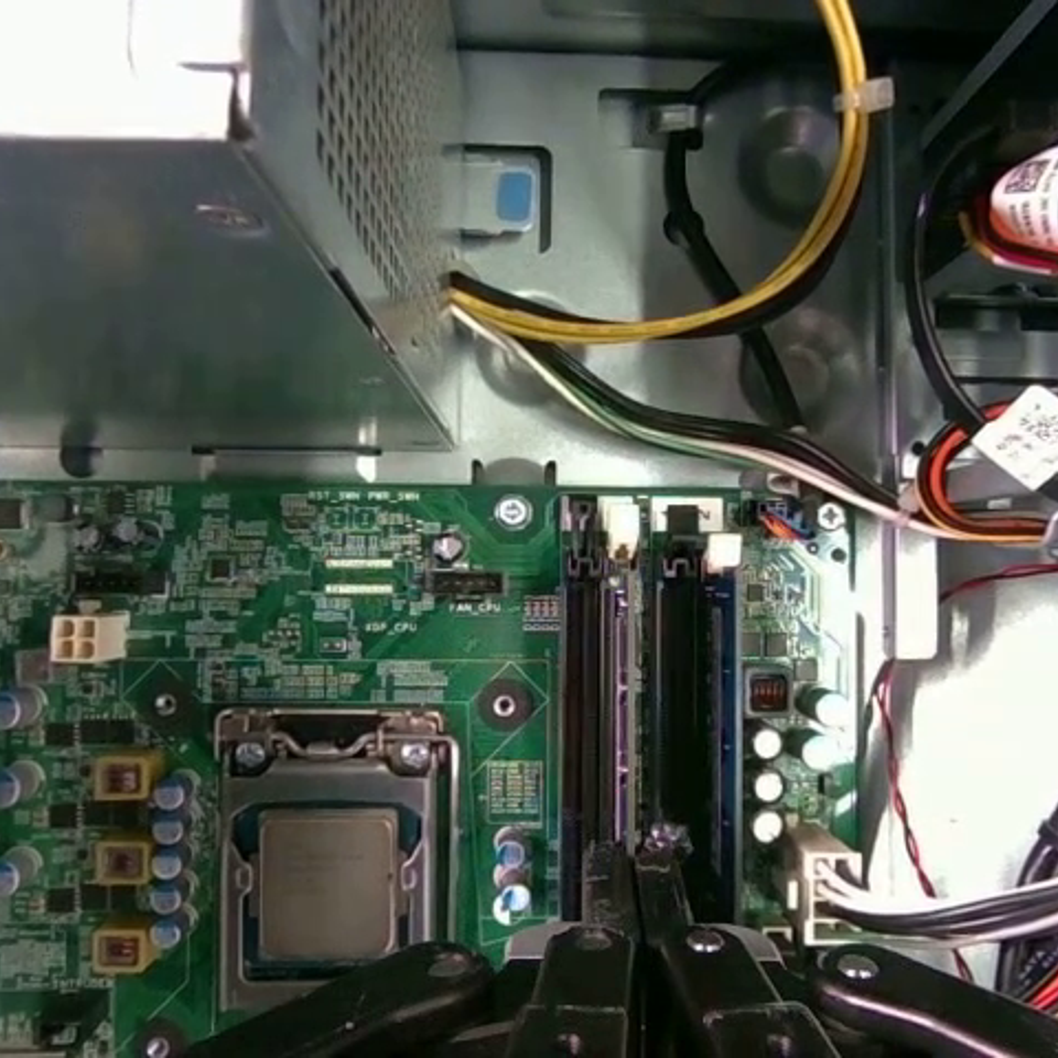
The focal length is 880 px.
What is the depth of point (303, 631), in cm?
19.5
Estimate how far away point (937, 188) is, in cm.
16.5
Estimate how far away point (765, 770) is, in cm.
18.8
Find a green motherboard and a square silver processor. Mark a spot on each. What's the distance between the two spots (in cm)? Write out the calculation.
Green motherboard: pixel (219, 743), depth ≈ 19.1 cm
Square silver processor: pixel (327, 865), depth ≈ 18.8 cm
Offset in the image plane ≈ 3.5 cm
Depth offset = 19.1 - 18.8 = 0.3 cm
Distance = √(offset in the image plane² + depth offset²) = √(3.5² + 0.3²) = 3.5 cm
